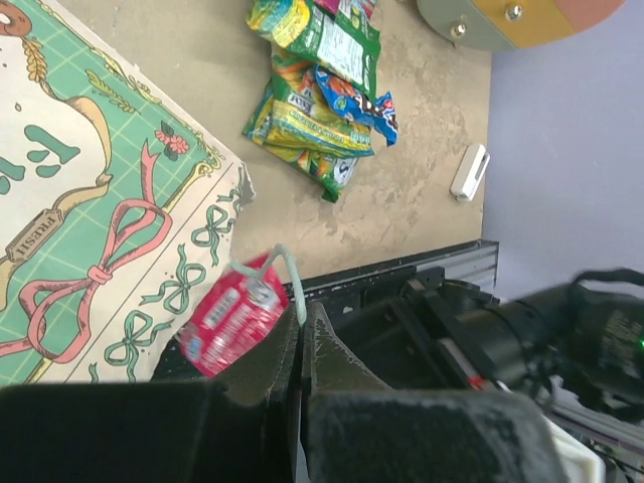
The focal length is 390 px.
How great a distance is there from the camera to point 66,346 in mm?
153

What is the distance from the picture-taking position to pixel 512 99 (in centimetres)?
74.7

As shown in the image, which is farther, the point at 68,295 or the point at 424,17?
the point at 424,17

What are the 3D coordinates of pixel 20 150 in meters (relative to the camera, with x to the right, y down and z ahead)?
(-0.124, -0.038, 0.156)

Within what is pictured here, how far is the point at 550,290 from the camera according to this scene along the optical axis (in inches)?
10.62

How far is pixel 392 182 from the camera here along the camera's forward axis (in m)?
0.588

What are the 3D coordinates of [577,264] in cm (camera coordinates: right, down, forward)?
(45.0, 3.5, 69.7)

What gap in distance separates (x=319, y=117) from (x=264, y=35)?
0.091 meters

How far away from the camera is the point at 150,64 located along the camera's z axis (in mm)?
354

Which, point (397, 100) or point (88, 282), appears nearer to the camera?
point (88, 282)

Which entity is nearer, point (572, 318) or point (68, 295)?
point (68, 295)

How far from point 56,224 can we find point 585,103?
2.548 ft

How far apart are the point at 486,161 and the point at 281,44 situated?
46.8cm

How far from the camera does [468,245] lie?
755mm

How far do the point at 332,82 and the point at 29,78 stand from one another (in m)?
0.276

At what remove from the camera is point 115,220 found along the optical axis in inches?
6.84

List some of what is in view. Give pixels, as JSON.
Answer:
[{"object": "thin string handle", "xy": [299, 294]}]

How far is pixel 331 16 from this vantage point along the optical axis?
1.324 feet
